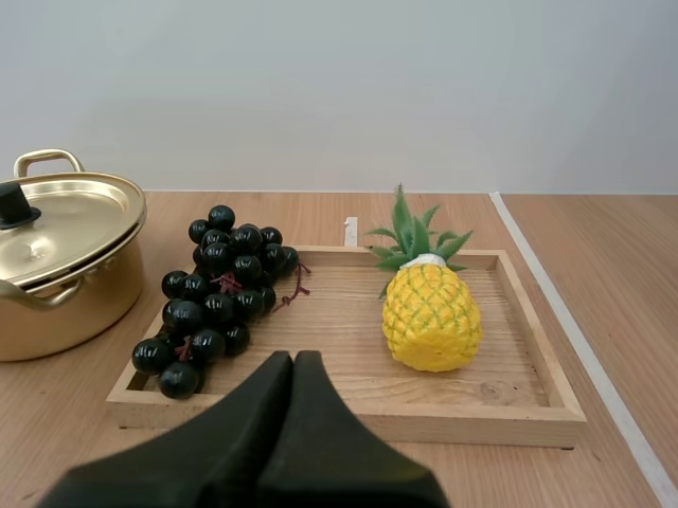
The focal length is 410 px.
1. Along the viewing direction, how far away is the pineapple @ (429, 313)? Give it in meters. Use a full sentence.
From the viewpoint of this photo, the pineapple @ (429, 313) is 0.226 m away.
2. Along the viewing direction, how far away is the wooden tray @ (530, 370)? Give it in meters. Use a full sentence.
From the viewpoint of this photo, the wooden tray @ (530, 370) is 0.258 m away.
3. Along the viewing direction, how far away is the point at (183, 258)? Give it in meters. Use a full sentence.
From the viewpoint of this photo, the point at (183, 258) is 0.378 m away.
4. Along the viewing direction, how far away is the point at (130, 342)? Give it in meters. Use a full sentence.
From the viewpoint of this photo, the point at (130, 342) is 0.294 m away.
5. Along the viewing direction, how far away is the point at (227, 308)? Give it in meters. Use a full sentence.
From the viewpoint of this photo, the point at (227, 308) is 0.257 m away.
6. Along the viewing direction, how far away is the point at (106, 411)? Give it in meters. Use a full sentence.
From the viewpoint of this photo, the point at (106, 411) is 0.248 m away.
